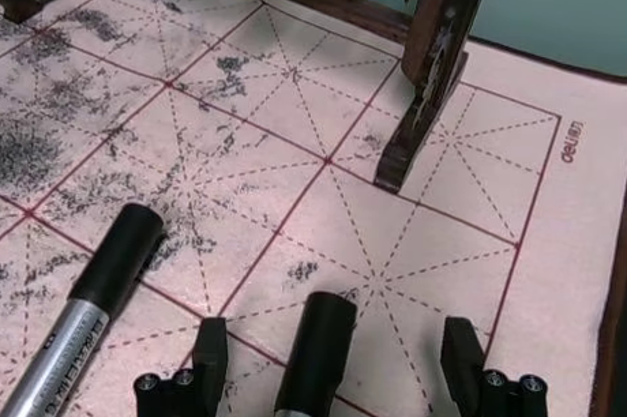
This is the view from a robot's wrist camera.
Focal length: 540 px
Operator: I'm curious how wide the black cylinder located at column 323, row 335 is.
Robot: 1.9 cm
Operator: The black cylinder located at column 323, row 335: how long?
Robot: 4.2 cm
